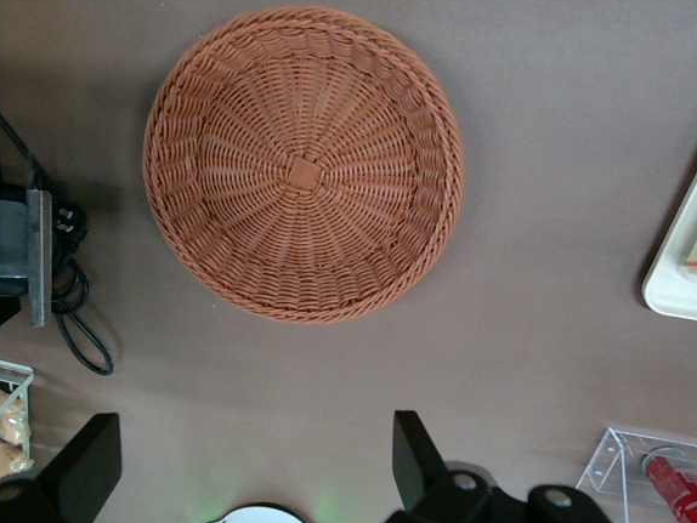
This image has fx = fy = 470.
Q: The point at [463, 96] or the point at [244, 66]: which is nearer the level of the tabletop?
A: point at [463, 96]
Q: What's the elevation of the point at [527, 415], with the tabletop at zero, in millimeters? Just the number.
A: 0
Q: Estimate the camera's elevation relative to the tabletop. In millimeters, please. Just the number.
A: 468
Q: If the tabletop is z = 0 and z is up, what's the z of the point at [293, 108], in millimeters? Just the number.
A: 16
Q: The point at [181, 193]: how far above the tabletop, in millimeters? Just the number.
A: 31
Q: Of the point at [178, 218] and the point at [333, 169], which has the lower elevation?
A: point at [333, 169]
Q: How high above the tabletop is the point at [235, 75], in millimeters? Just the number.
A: 17
